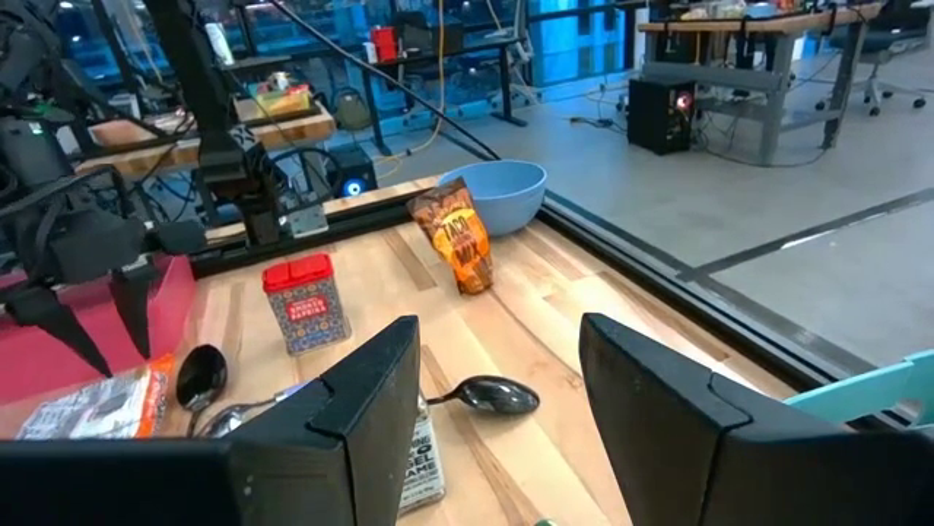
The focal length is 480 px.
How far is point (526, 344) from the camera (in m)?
0.44
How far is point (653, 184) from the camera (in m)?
3.00
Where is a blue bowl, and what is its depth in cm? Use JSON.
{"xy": [498, 202], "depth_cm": 58.8}
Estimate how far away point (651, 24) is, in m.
3.23
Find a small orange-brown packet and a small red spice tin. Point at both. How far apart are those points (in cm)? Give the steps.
Small orange-brown packet: at (442, 211), depth ≈ 50.9 cm
Small red spice tin: at (299, 285), depth ≈ 44.4 cm
Difference in the image plane ≈ 15.1 cm
Depth difference = 50.9 − 44.4 = 6.5 cm
Distance = √(difference in the image plane² + depth difference²) = √(15.1² + 6.5²) = 16.4 cm
